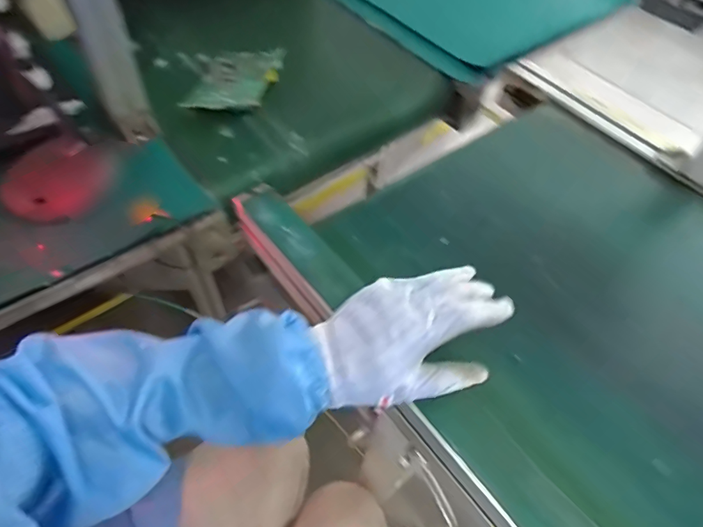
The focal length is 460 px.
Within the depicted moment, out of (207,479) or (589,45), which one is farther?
(589,45)

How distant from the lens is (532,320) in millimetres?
618

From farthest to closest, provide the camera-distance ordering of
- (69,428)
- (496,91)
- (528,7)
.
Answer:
(528,7) > (496,91) > (69,428)

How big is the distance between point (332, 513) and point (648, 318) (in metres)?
0.486

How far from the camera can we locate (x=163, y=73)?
68.7 cm

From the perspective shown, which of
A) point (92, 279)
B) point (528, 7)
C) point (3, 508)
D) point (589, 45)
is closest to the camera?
point (3, 508)

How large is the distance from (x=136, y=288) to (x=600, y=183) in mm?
701

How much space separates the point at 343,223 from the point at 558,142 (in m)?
0.305

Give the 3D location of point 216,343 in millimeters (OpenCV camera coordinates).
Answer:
(-100, 60, 339)

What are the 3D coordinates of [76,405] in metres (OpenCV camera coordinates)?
(-0.190, 0.098, 0.315)

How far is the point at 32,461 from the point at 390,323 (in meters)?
0.250

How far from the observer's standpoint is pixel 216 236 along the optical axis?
52.5cm

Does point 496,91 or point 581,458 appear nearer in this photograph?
point 581,458

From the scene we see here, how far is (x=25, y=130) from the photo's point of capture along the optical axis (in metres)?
0.565

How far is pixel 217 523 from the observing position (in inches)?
21.11

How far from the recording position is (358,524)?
59.2 centimetres

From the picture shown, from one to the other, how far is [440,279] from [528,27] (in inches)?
38.99

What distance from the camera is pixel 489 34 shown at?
1.162 m

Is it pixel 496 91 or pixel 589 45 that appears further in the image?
pixel 589 45

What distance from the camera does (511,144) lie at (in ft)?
1.873

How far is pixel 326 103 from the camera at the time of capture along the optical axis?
92.5cm

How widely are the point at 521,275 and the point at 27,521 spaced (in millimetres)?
555

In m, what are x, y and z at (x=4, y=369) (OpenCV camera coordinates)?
(-0.224, 0.068, 0.297)
